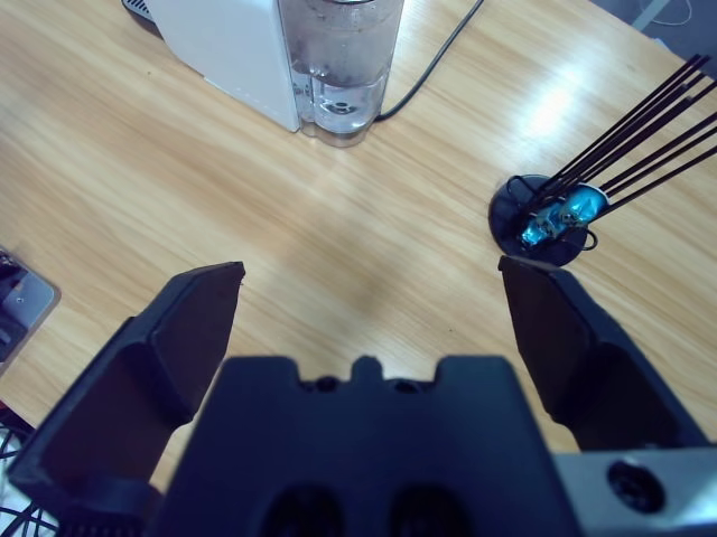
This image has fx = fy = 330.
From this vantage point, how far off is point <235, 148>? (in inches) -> 14.3 inches
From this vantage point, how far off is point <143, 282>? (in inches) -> 12.8 inches
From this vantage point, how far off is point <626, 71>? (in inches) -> 17.0 inches
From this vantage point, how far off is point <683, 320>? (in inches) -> 14.4 inches
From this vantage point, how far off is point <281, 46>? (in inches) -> 10.5 inches
